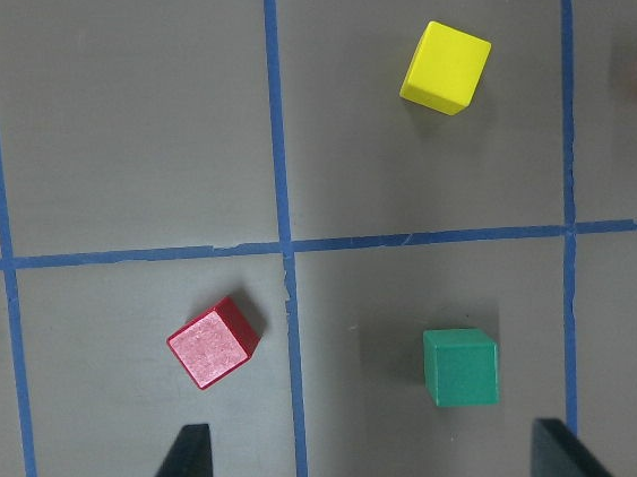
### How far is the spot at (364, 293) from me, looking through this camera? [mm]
~450 millimetres

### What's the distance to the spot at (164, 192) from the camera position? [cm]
~44.6 centimetres

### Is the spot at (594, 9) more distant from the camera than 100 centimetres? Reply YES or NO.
NO

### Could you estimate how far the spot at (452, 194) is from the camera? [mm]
~443 millimetres

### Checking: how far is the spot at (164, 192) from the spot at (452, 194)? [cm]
~24.3 centimetres

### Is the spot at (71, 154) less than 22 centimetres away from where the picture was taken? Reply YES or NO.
NO

